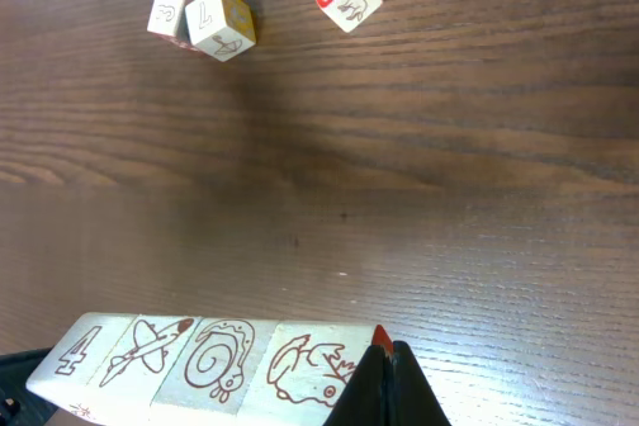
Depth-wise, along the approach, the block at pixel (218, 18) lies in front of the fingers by 21.2 cm.
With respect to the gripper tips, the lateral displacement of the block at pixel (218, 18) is 9.9 cm to the left.
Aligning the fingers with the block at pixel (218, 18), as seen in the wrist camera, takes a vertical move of 8.3 cm up.
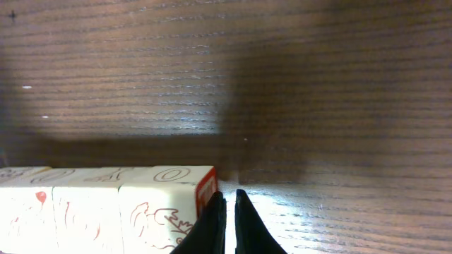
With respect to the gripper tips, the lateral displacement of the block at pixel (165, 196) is 2.0 cm to the left.
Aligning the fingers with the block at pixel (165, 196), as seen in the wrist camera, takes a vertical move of 1.5 cm up.
